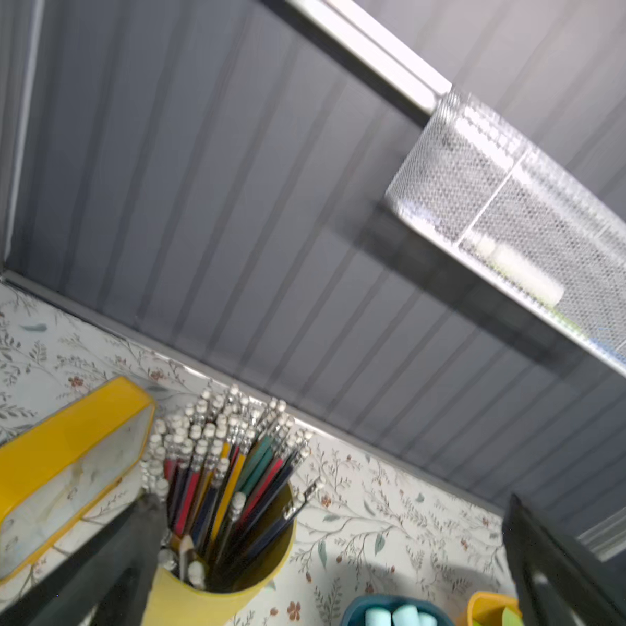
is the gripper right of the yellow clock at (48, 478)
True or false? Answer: true
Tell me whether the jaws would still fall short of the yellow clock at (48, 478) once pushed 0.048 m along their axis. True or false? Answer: true
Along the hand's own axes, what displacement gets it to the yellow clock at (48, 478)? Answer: left: 0.201 m / down: 0.124 m / forward: 0.111 m
